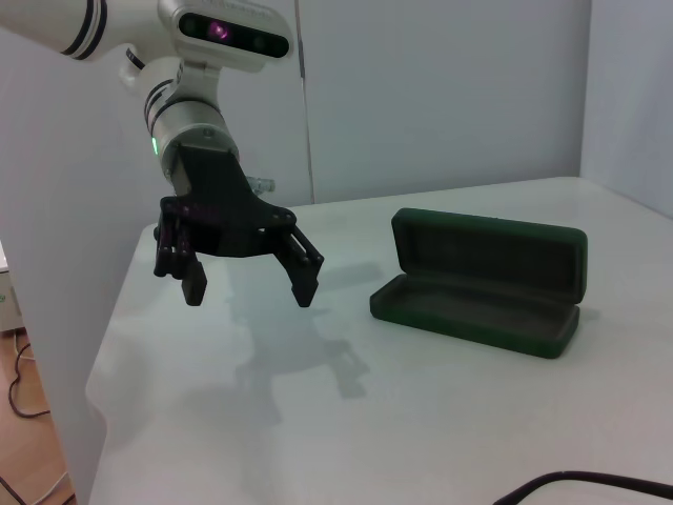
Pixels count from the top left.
As far as I can tell, point (x=293, y=401) is 43.9 centimeters from the camera.
The vector from point (x=293, y=401) to point (x=606, y=28) has a length of 60.2 centimeters.
The 3D distance between point (x=271, y=314) and point (x=168, y=220) comes to 18.7 centimeters.
Going straight from point (x=371, y=317) to point (x=139, y=188) covers 38.7 centimeters.
The z-distance from the camera to point (x=606, y=28) is 76.4 centimeters.
Seen from the camera, point (x=271, y=314) lies at a depth of 55.3 centimeters.
Measured from the camera, point (x=168, y=220) is 38.7 centimeters away.
Looking at point (x=371, y=317) and point (x=371, y=248), the one further back is point (x=371, y=248).
